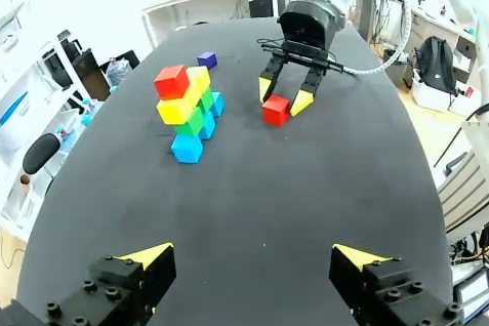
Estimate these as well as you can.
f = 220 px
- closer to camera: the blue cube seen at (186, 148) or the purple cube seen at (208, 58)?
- The blue cube, I think.
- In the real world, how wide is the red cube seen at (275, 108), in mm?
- 37 mm wide.
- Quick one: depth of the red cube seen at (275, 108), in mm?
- 296 mm or so.
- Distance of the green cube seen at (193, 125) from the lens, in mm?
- 267 mm from the camera.
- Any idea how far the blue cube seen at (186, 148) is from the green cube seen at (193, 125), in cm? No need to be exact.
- ~3 cm
